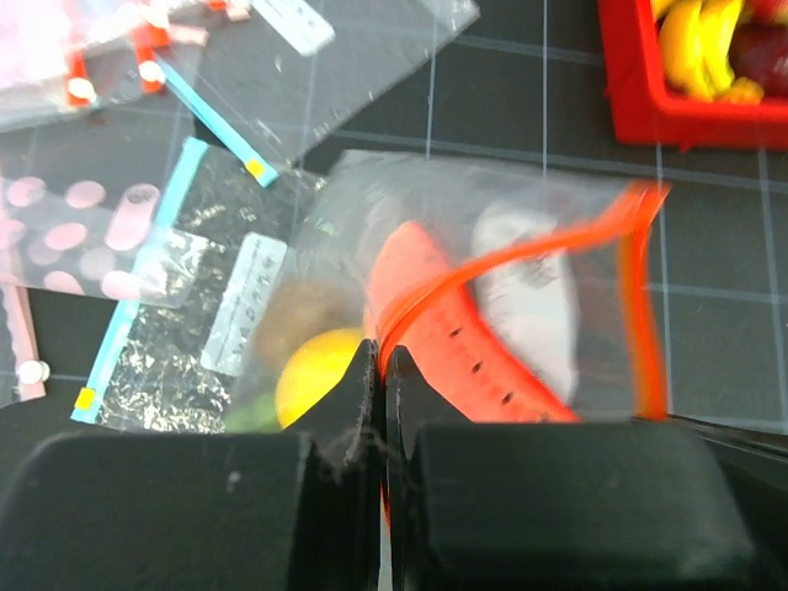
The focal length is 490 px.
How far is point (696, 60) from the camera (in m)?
0.396
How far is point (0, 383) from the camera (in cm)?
33.4
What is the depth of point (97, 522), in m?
0.031
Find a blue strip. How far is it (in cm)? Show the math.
Pixel: (214, 122)
Edge pixels: (164, 73), (273, 182)
Size in pixels = √((273 - 164)² + (182 - 73)²) = 154 px
Physical size ≈ 12.9 cm
Distance from the camera = focal length · physical size / size in pixels = 490 · 12.9 / 154 = 41.0 cm
